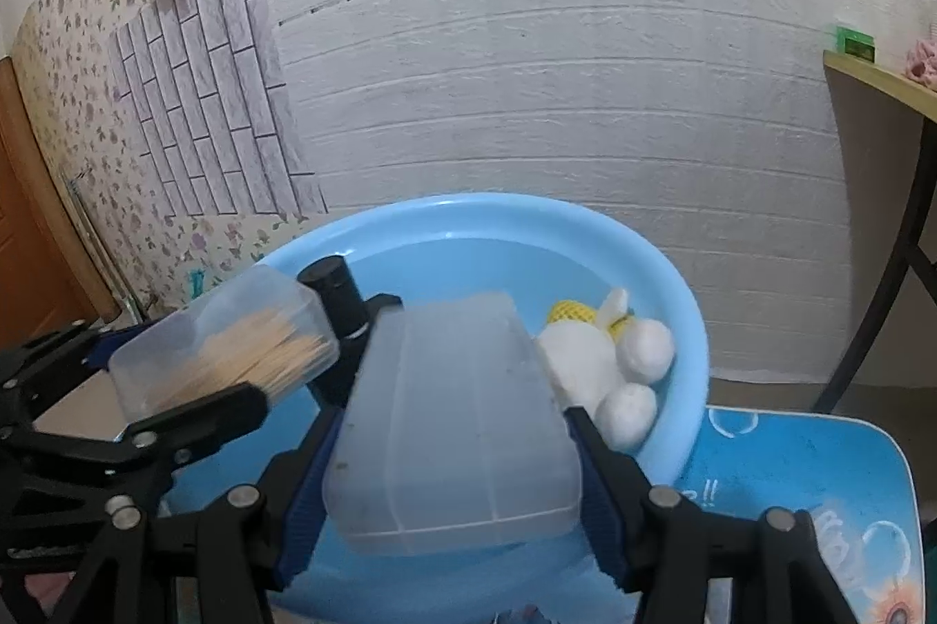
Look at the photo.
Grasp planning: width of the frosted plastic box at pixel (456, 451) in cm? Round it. 6
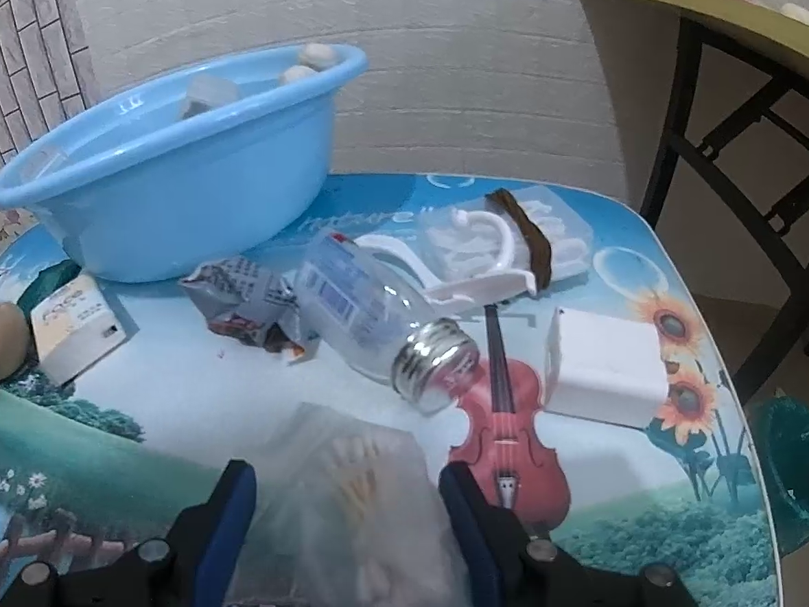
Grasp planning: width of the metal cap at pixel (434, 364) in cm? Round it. 3
